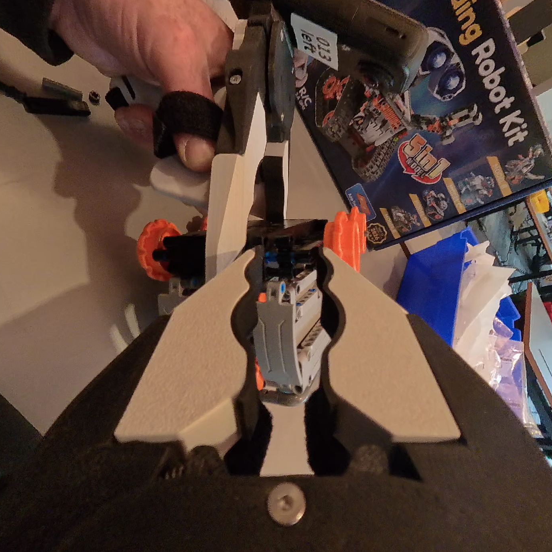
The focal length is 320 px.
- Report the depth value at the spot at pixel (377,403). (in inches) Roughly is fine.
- 3 inches
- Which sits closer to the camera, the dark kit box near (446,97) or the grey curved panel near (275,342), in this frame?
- the grey curved panel
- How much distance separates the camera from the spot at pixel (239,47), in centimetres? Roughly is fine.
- 17 centimetres
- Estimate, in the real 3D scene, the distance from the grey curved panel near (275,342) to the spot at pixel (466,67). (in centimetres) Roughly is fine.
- 35 centimetres
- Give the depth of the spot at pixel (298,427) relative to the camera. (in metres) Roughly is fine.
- 0.31 metres
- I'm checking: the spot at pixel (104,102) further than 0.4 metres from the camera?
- no
